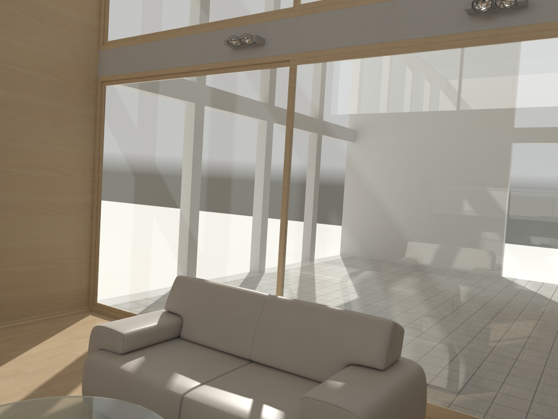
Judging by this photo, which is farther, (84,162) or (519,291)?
(84,162)

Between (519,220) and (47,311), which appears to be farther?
(47,311)

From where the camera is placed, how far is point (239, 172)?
14.5 feet

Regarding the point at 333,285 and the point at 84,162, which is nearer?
the point at 333,285

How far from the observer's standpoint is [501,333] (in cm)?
318

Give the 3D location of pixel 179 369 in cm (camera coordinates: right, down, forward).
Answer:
(-61, 98, 296)

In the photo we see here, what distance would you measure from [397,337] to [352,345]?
0.89ft

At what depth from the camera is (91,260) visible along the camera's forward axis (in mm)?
5638

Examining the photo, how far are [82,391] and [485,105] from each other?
10.7ft

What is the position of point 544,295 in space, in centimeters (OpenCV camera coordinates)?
(167, 54, 304)

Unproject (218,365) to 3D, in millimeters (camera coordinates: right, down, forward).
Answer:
(-385, 990, 3065)

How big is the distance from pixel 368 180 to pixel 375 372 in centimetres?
152

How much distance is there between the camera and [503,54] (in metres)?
3.16

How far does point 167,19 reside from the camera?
4941 millimetres

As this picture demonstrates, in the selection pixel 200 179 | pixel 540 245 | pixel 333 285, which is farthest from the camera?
pixel 200 179

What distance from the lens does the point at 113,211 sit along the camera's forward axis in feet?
17.9

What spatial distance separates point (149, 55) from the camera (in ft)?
16.6

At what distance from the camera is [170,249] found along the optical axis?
16.2 feet

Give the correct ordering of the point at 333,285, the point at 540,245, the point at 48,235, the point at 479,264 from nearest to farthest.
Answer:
the point at 540,245
the point at 479,264
the point at 333,285
the point at 48,235

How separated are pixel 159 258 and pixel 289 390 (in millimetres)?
2688

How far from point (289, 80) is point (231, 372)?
2.40 m

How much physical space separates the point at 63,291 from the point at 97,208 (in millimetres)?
995

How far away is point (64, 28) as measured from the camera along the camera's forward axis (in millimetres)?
5159
